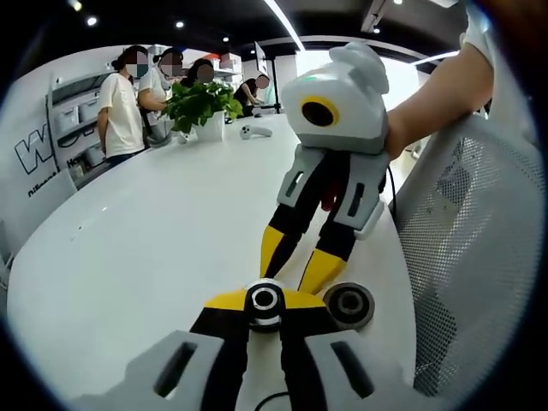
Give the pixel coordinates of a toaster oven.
I don't see any toaster oven in this image.
